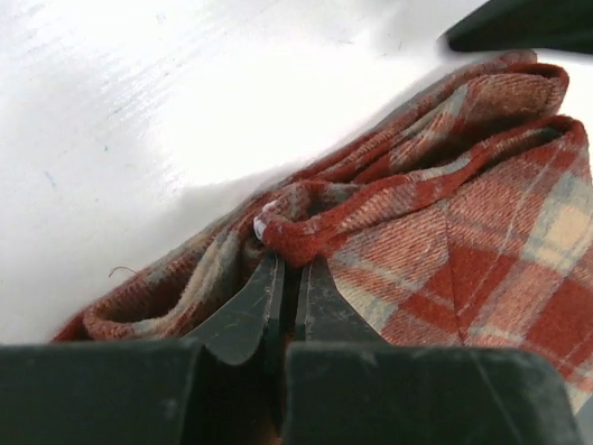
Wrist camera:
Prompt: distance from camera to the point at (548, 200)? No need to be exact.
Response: 7 inches.

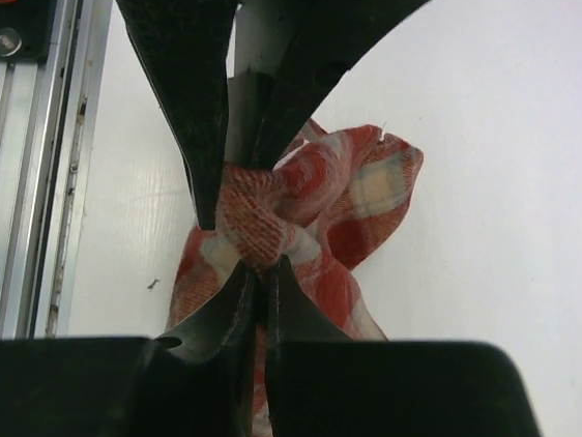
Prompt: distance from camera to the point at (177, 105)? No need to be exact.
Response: 4 inches.

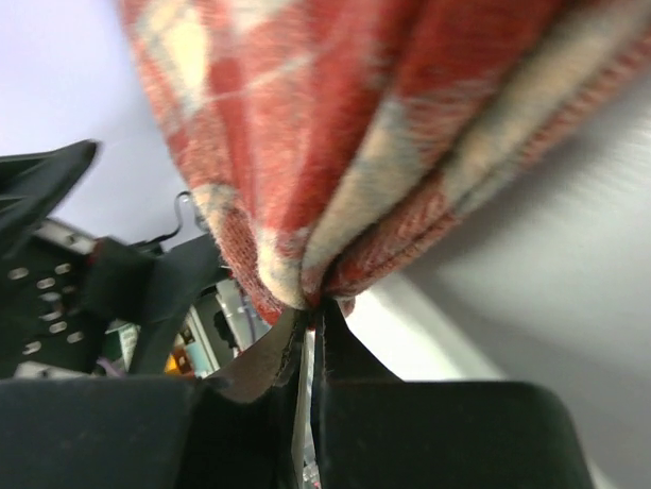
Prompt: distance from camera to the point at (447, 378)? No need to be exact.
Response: 6 inches.

